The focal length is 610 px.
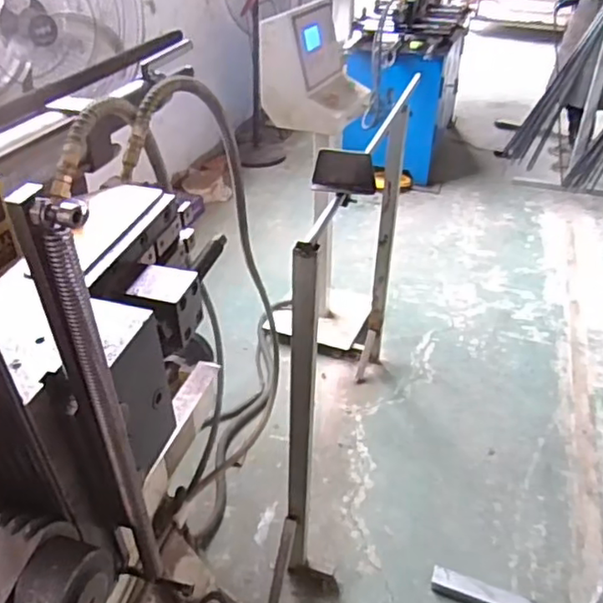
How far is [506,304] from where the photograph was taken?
2797 mm

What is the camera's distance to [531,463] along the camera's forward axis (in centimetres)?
204.6

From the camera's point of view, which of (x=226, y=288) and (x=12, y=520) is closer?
(x=12, y=520)

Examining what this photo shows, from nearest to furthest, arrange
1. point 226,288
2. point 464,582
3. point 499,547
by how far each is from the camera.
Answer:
1. point 464,582
2. point 499,547
3. point 226,288

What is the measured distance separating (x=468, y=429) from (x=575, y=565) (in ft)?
1.811

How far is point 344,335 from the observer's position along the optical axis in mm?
2530

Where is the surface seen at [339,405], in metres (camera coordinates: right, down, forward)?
(0.135, 0.371, 2.183)

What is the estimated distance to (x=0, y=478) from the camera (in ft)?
1.384

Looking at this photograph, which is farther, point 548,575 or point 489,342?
point 489,342

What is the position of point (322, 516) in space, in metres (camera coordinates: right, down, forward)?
(0.063, 0.645, 1.835)

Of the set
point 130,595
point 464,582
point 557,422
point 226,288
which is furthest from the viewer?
point 226,288

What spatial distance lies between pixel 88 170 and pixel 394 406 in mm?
1497

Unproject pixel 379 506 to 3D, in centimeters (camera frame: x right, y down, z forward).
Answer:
(23.7, 62.4, 187.0)

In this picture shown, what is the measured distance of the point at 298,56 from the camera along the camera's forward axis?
192.6 centimetres

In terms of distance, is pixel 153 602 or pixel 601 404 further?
pixel 601 404

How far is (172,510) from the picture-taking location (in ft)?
4.377

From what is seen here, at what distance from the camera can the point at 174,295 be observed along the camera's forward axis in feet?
1.913

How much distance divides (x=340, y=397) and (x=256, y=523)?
597 millimetres

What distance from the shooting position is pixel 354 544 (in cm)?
176.3

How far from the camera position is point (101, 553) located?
0.416 metres

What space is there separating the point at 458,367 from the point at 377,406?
41.2 cm

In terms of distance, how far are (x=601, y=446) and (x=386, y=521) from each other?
2.687 feet

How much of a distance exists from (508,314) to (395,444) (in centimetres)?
99.5
